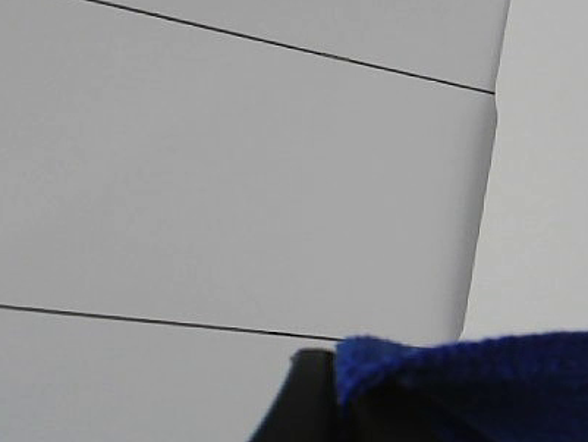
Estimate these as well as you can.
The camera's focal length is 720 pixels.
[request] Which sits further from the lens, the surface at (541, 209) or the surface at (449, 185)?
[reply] surface at (449, 185)
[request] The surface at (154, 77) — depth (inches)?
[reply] 38.2
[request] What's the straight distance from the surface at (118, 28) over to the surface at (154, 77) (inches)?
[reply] 3.0
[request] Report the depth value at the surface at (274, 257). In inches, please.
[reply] 40.3
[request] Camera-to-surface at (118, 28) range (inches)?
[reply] 37.5
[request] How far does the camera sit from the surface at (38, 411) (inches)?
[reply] 37.6
